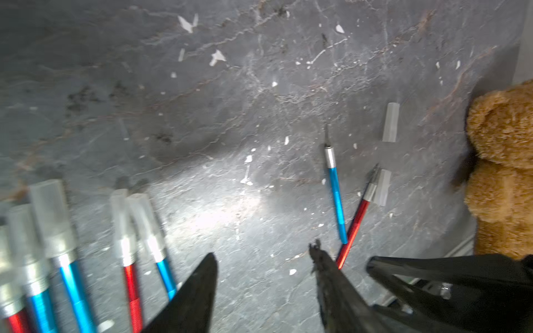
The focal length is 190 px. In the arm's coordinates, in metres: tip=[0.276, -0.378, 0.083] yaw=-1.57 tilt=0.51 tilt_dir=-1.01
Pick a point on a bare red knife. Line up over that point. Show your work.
Bare red knife: at (356, 222)
Going straight down, the gripper lands at: (231, 208)
Offset right in the image ≈ 0.146 m
Offset up in the image ≈ -0.045 m
Image right, in the arm's axes = (cos(yaw), sin(yaw)) = (cos(-1.57), sin(-1.57)) = (0.001, -1.000)
Image up, in the arm's axes = (-sin(yaw), cos(yaw)) = (1.000, 0.001)
Move = offset right × image right + offset up × image up = 0.146 × (0.001, -1.000) + (-0.045) × (1.000, 0.001) = (-0.045, -0.146) m
Goal = tip + move = (0.276, -0.378) + (-0.045, -0.146) = (0.231, -0.524) m
Distance to move = √((-0.045)² + (-0.146)²) = 0.153 m
Lined up already (within 0.02 m)? 0.153 ≥ 0.02, so no
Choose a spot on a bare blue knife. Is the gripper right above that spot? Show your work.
Bare blue knife: at (336, 195)
Going straight down, the gripper lands at: (231, 208)
Offset right in the image ≈ 0.110 m
Offset up in the image ≈ -0.007 m (measured in the arm's xy plane; from this camera angle, the point appears above the landing spot)
Image right, in the arm's axes = (cos(yaw), sin(yaw)) = (cos(-1.57), sin(-1.57)) = (0.001, -1.000)
Image up, in the arm's axes = (-sin(yaw), cos(yaw)) = (1.000, 0.001)
Move = offset right × image right + offset up × image up = 0.110 × (0.001, -1.000) + (-0.007) × (1.000, 0.001) = (-0.007, -0.110) m
Goal = tip + move = (0.276, -0.378) + (-0.007, -0.110) = (0.269, -0.488) m
Distance to move = √((-0.007)² + (-0.110)²) = 0.110 m
Lined up (within 0.02 m)? 0.110 ≥ 0.02, so no
